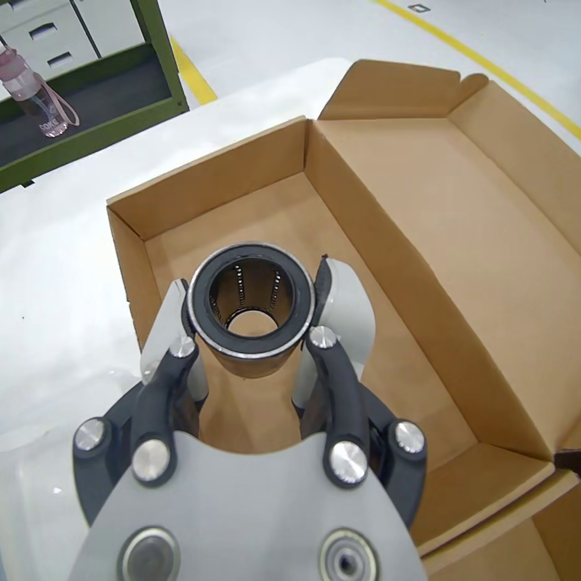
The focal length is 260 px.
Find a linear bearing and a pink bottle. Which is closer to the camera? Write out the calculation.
Linear bearing: at (254, 345), depth ≈ 10.1 cm
Pink bottle: at (29, 93), depth ≈ 60.3 cm
Depths: 10.1 < 60.3
Closer: linear bearing
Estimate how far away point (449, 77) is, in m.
0.26
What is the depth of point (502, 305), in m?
0.17
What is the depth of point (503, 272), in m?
0.19
